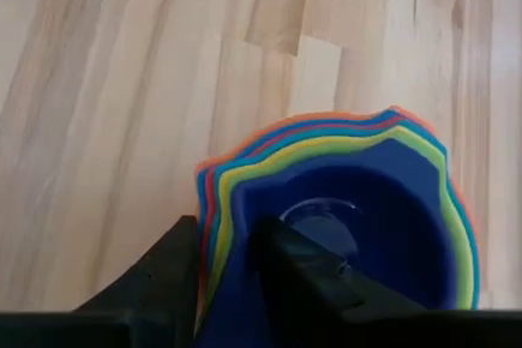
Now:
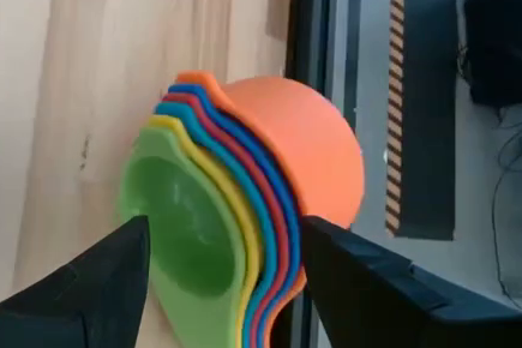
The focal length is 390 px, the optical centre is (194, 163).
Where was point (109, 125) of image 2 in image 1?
hidden
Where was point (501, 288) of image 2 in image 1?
out of view
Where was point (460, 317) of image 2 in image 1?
on the gripper
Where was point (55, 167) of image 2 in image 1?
hidden
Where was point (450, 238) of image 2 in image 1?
out of view
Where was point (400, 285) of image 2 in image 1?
on the gripper
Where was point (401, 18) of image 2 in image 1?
out of view
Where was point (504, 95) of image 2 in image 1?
out of view
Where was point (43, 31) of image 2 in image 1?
hidden
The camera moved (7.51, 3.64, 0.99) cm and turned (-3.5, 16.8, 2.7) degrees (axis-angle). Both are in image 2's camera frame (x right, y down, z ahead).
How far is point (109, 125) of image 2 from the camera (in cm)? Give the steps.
Match in image 1: hidden, so can't triangulate
Depth ≈ 17.9 cm
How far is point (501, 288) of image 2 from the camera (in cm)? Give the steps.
Match in image 1: out of view, so can't triangulate
Depth ≈ 201.2 cm
